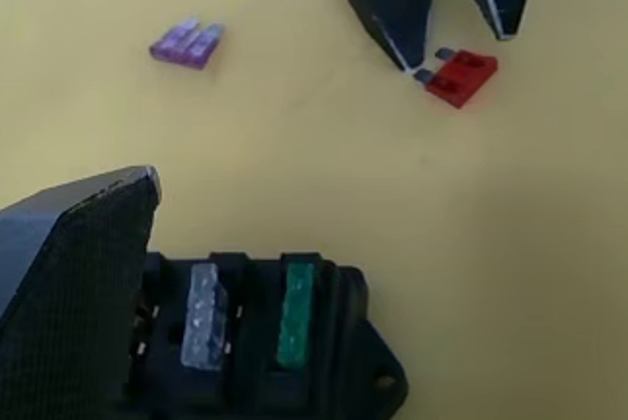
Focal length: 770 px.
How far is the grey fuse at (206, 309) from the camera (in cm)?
14.1
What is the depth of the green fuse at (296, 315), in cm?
13.4
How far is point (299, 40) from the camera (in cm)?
23.5
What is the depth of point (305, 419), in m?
0.14
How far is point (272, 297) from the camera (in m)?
0.15
